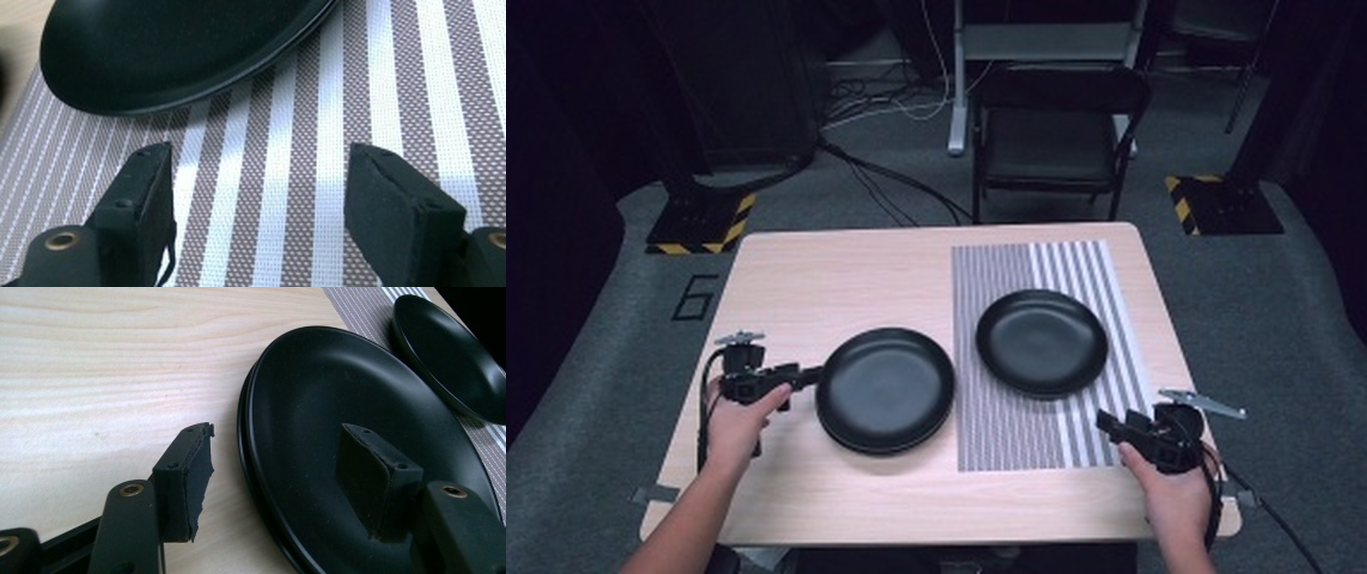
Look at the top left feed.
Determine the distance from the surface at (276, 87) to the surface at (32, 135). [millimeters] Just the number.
165
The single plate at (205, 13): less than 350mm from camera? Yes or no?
Yes.
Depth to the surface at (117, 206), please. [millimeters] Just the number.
71
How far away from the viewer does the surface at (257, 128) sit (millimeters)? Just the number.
183
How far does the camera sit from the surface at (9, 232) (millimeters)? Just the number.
205
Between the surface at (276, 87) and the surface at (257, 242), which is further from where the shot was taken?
surface at (276, 87)
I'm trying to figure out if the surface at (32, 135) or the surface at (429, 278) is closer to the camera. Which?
surface at (429, 278)
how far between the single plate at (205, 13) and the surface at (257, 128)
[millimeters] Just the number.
96
